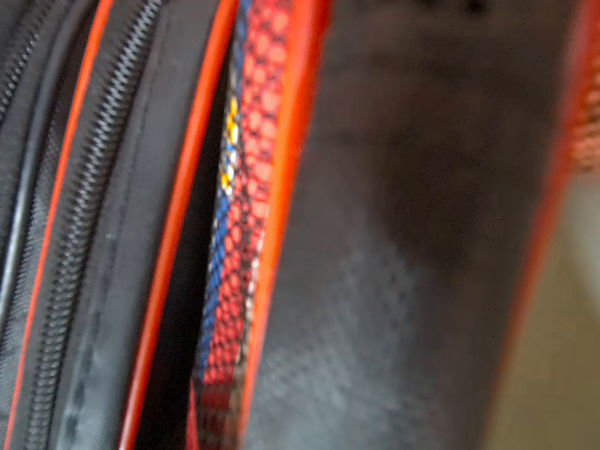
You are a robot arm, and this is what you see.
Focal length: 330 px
(1) Length of the straight line joining the surface at (37,333) and the surface at (44,366)? I need it in mm. Just the number.
Solution: 9
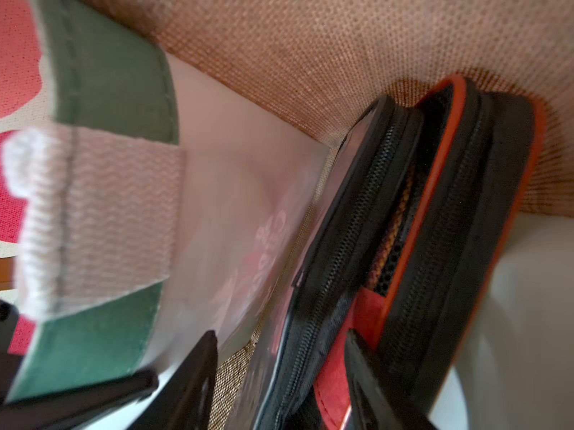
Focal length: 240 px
(2) Length of the straight line joining the surface at (27,84) and the surface at (185,367)? I need it in mm. Just the number.
Solution: 441
